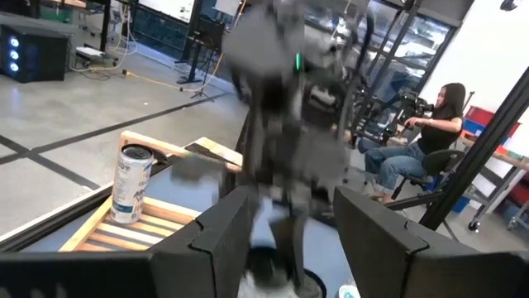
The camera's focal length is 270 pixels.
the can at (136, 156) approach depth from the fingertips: 14 in.
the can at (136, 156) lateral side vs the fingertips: Left.
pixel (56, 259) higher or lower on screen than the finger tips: Lower.
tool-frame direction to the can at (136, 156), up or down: Down.
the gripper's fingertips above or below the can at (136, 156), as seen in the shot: Below.
